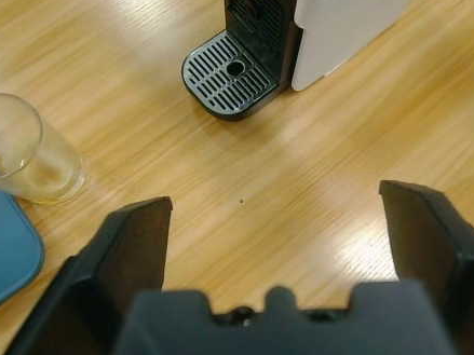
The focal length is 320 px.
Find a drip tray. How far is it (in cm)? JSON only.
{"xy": [221, 72], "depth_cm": 33.2}
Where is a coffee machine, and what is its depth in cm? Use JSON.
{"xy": [305, 2], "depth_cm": 23.3}
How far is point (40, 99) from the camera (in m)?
0.33
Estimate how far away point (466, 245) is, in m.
0.08
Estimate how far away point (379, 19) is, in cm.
34.7
